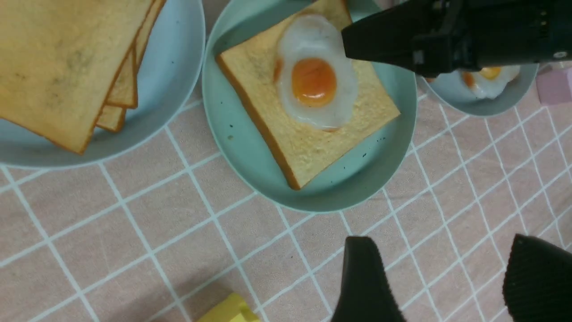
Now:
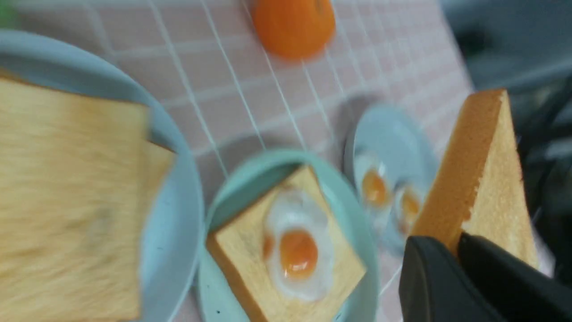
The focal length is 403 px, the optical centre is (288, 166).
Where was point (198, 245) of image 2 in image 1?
[201, 58]
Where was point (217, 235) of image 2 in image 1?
[223, 54]
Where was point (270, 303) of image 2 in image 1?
[278, 123]
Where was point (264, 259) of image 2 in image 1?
[274, 83]
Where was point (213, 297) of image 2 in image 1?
[225, 113]
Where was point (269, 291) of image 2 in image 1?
[277, 112]
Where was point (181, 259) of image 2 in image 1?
[187, 70]
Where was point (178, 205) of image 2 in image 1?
[187, 24]
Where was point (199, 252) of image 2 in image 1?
[202, 64]
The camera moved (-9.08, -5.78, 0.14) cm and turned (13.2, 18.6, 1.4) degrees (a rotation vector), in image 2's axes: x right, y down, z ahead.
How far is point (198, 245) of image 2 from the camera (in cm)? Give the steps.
Match in image 1: (201, 58)
Lens distortion: small
Without the rotation = (201, 58) rotated by (-13.2, -18.6, -1.4) degrees = (52, 150)
Disparity in x = 52 - 198 = -146 px
Pixels from centre = 52 - 288 = -236 px
Depth = (focal length × move right - pixels from centre × move ahead) / disparity = (403 × (-9.08) - (-236) × 0.14) / (-146) = (-3659.24 - (-33.04)) / (-146) = -3626.2 / (-146) = 24.8 cm
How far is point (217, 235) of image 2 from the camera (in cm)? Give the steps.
Match in image 1: (223, 54)
Lens distortion: small
Without the rotation = (223, 54) rotated by (-13.2, -18.6, -1.4) degrees = (79, 147)
Disparity in x = 79 - 217 = -138 px
Pixels from centre = 79 - 288 = -209 px
Depth = (focal length × move right - pixels from centre × move ahead) / disparity = (403 × (-9.08) - (-209) × 0.14) / (-138) = (-3659.24 - (-29.26)) / (-138) = -3629.98 / (-138) = 26.3 cm
